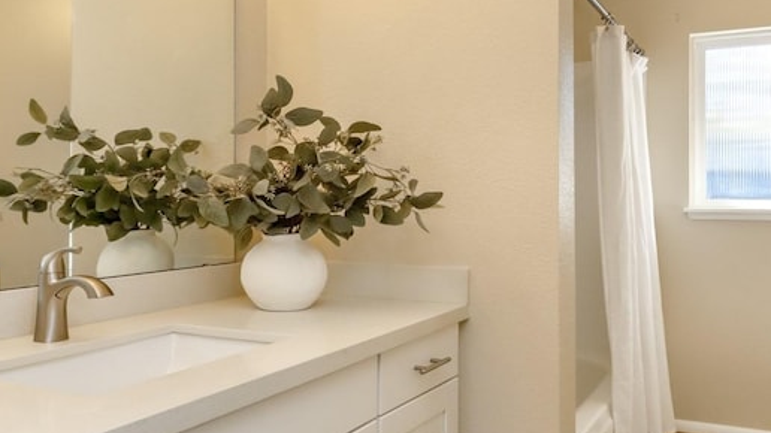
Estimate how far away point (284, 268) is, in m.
1.783
